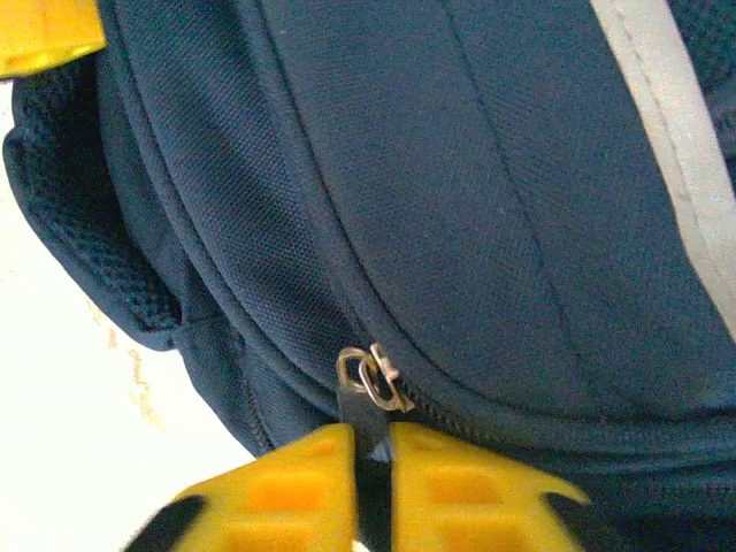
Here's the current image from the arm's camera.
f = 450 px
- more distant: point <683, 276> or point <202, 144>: point <202, 144>
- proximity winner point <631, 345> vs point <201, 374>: point <631, 345>
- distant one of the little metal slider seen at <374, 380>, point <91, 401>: point <91, 401>
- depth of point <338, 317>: 0.096 m
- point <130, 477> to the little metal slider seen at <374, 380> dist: 0.137 m
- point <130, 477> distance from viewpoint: 0.172 m
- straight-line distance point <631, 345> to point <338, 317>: 0.055 m
